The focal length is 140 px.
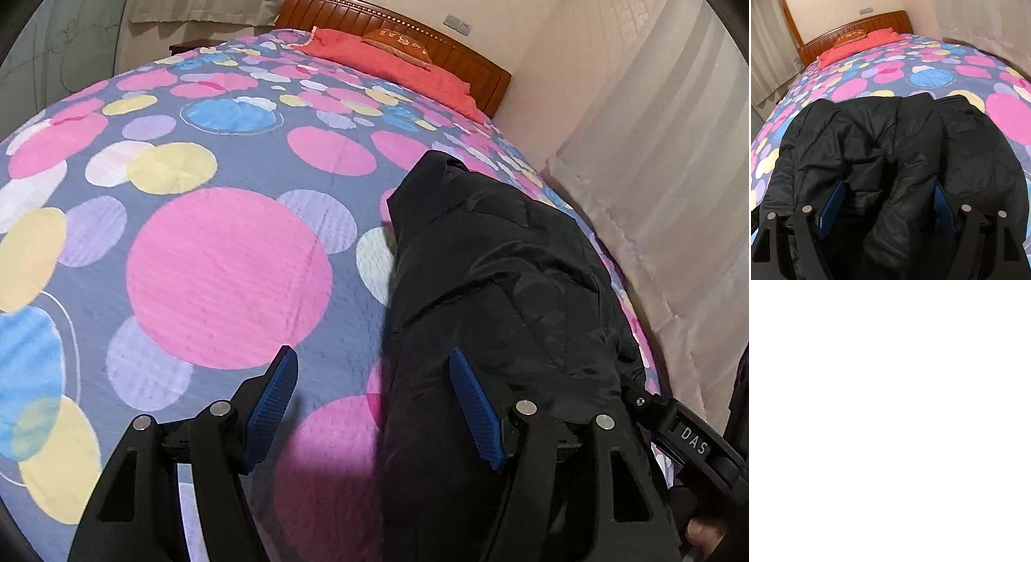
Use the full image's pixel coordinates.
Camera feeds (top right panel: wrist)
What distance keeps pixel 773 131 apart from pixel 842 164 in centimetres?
64.9

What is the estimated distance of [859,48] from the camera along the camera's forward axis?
1.044 metres

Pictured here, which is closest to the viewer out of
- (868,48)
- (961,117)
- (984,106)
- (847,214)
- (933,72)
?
(847,214)

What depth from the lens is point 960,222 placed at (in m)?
0.057

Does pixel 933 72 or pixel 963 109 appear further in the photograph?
pixel 933 72

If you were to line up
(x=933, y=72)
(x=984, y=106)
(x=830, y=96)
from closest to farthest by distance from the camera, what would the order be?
(x=984, y=106) → (x=933, y=72) → (x=830, y=96)

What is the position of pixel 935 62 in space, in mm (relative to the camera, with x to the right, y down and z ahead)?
(183, -321, 477)

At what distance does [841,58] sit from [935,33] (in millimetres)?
882

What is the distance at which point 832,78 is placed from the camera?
688 mm

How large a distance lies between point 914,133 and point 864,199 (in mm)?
79

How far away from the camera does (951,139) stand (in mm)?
160

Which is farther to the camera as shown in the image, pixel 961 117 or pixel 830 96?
pixel 830 96

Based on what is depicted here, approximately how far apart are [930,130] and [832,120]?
9.9 centimetres

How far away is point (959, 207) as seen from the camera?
6.5 centimetres

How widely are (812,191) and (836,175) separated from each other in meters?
0.026

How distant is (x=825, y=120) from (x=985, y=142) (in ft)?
0.617

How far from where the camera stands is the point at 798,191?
0.310ft

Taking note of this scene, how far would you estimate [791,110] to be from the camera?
55.9cm

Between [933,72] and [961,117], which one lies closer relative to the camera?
[961,117]

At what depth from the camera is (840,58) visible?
1.071 meters

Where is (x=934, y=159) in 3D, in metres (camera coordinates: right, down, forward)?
(0.037, 0.016, 0.110)

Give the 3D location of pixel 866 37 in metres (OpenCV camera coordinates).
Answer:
(-0.232, -1.027, 1.069)

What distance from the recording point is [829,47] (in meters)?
1.288
